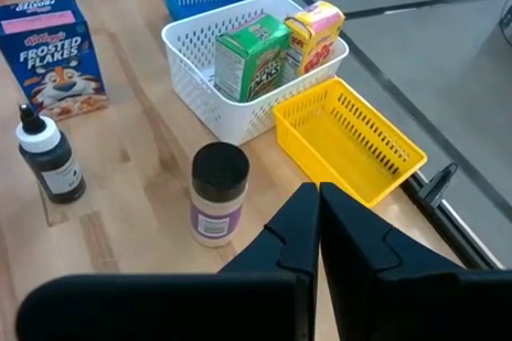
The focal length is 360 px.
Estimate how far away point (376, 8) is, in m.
2.347
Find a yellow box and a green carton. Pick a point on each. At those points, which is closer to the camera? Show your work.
Yellow box: at (313, 25), depth ≈ 38.3 cm
Green carton: at (251, 48), depth ≈ 34.4 cm
Comparison: 34.4 < 38.3
Answer: green carton
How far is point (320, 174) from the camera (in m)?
0.385
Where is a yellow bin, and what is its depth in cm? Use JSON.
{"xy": [339, 138], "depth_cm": 46.5}
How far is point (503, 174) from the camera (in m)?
1.648
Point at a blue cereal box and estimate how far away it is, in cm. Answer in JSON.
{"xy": [40, 27], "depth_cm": 31.2}
